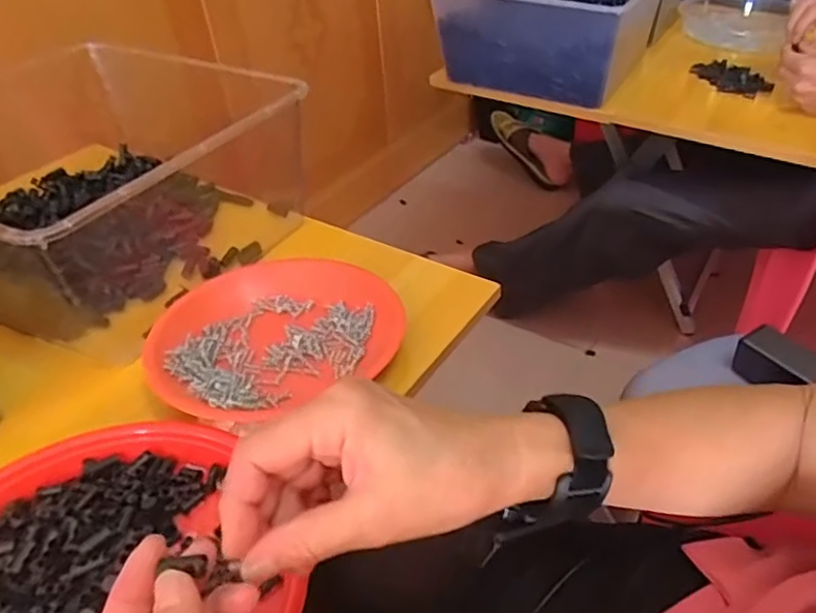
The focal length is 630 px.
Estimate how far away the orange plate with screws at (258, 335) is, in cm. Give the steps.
Endpoints: (150, 390), (396, 292)
True size ≈ 21.9 cm
Size in the image = √((396 - 150)² + (390 - 292)²) = 265 px
Distance from the camera = focal length × true size / size in the image = 630 × 21.9 / 265 = 52.1 cm
